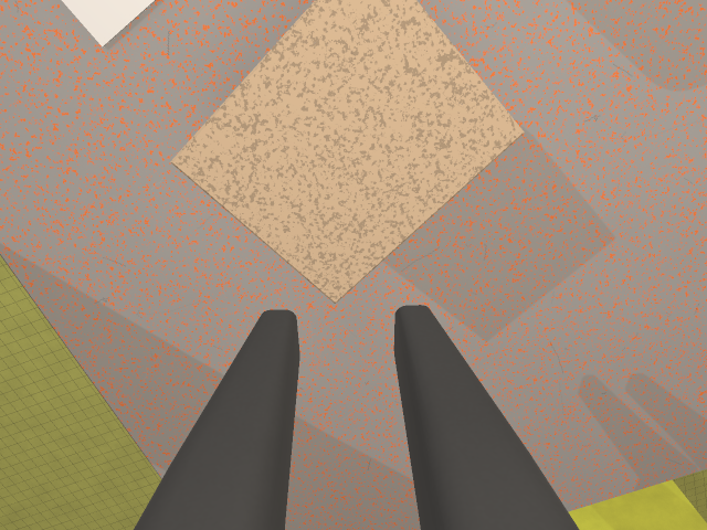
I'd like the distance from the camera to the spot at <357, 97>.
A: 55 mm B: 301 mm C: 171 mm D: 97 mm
C
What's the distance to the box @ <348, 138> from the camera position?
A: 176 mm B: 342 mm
A
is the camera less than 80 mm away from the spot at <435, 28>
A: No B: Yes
A
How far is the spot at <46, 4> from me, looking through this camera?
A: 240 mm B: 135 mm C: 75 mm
A
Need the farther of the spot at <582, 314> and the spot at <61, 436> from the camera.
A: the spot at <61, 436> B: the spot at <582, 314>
A
